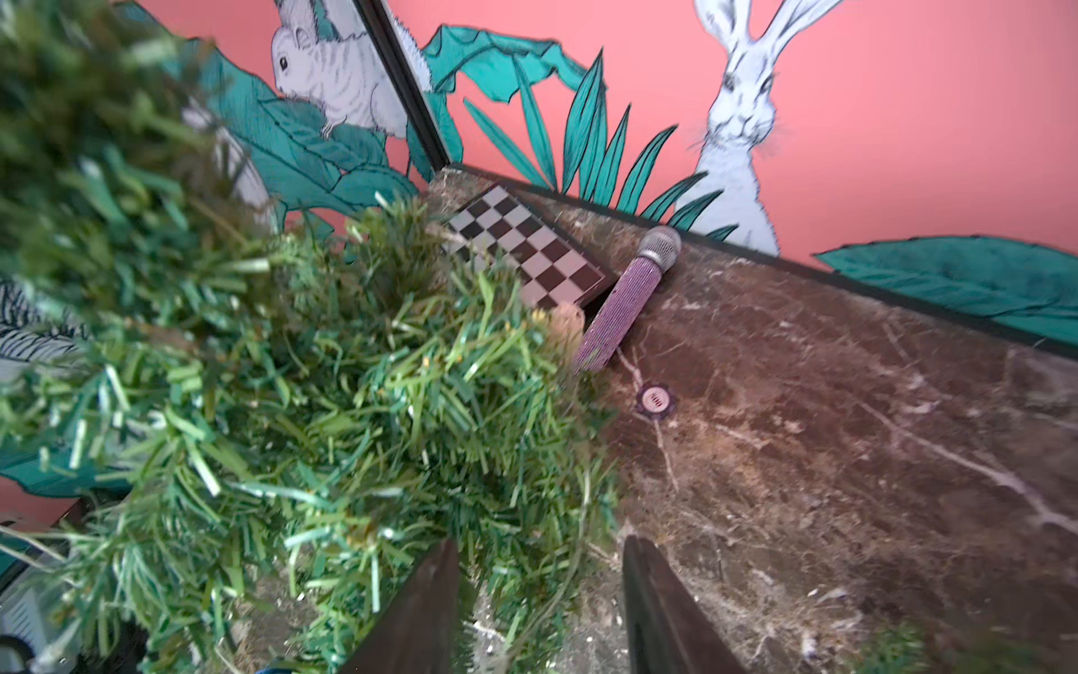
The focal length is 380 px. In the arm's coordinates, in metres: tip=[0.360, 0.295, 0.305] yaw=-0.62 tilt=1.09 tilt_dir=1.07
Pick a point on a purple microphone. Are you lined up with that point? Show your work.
Purple microphone: at (660, 244)
Where the gripper would land if lowered straight down: (605, 614)
Gap right in the picture ~ 0.102 m
Gap up in the picture ~ 0.338 m
Picture right, in the arm's axes = (cos(yaw), sin(yaw)) = (cos(-0.62), sin(-0.62)) = (0.814, -0.581)
Picture up, in the arm's axes = (-sin(yaw), cos(yaw)) = (0.581, 0.814)
Move = gap right * picture right + gap up * picture up = 0.102 * (0.814, -0.581) + 0.338 * (0.581, 0.814) = (0.279, 0.216) m
Target = tip + move = (0.360, 0.295) + (0.279, 0.216) = (0.639, 0.511) m
Distance to move = sqrt(0.279**2 + 0.216**2) = 0.353 m
Lined up (within 0.02 m)? 0.353 >= 0.02, so no
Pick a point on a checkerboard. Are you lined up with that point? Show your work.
Checkerboard: at (559, 270)
Where the gripper would land if lowered straight down: (605, 614)
Gap right in the picture ~ -0.022 m
Gap up in the picture ~ 0.343 m
Picture right, in the arm's axes = (cos(yaw), sin(yaw)) = (cos(-0.62), sin(-0.62)) = (0.814, -0.581)
Picture up, in the arm's axes = (-sin(yaw), cos(yaw)) = (0.581, 0.814)
Move = gap right * picture right + gap up * picture up = -0.022 * (0.814, -0.581) + 0.343 * (0.581, 0.814) = (0.181, 0.292) m
Target = tip + move = (0.360, 0.295) + (0.181, 0.292) = (0.541, 0.587) m
Distance to move = sqrt(0.181**2 + 0.292**2) = 0.344 m
Lined up (within 0.02 m)? 0.344 >= 0.02, so no
